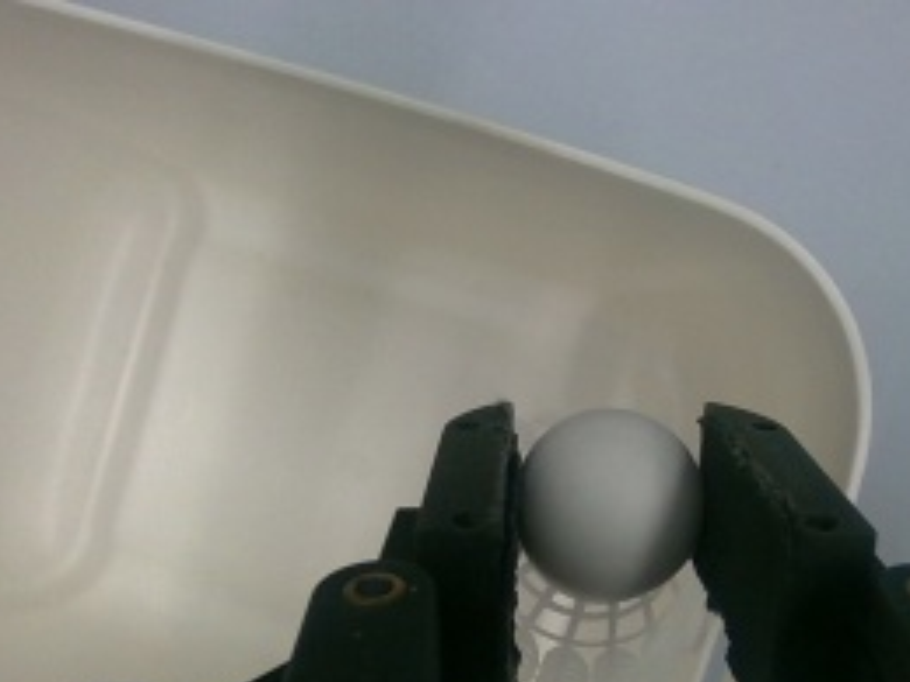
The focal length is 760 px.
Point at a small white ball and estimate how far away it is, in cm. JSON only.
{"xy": [610, 480], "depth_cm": 9.8}
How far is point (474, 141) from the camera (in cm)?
13.3
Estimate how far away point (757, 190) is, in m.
0.268
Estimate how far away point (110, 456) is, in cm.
29.0
